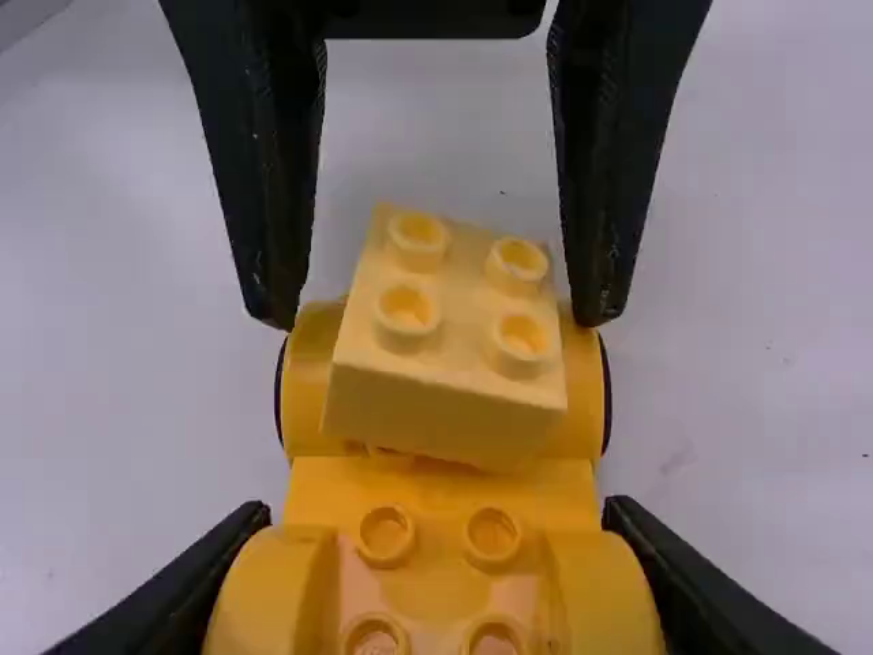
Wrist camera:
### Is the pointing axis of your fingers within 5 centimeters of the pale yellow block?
Yes.

